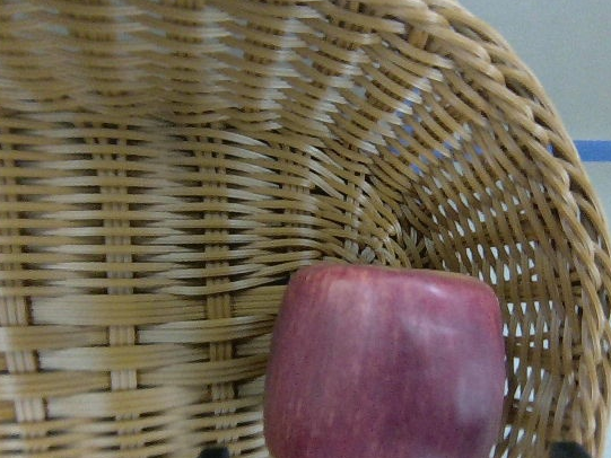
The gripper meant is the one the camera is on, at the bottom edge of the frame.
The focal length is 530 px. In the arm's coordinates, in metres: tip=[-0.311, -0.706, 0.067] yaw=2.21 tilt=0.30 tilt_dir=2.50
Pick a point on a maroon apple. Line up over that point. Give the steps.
Maroon apple: at (386, 370)
Spot straight below the gripper: (386, 455)
Error right in the picture ≈ -0.004 m
Error up in the picture ≈ 0.029 m
Picture right, in the arm's axes = (cos(yaw), sin(yaw)) = (cos(2.21), sin(2.21)) = (-0.597, 0.803)
Picture up, in the arm's axes = (-sin(yaw), cos(yaw)) = (-0.803, -0.597)
Move = error right × picture right + error up × picture up = -0.004 × (-0.597, 0.803) + 0.029 × (-0.803, -0.597) = (-0.021, -0.021) m
Goal = tip + move = (-0.311, -0.706) + (-0.021, -0.021) = (-0.332, -0.727) m
Distance to move = √((-0.021)² + (-0.021)²) = 0.030 m
Lined up already (within 0.02 m)? 0.030 ≥ 0.02, so no
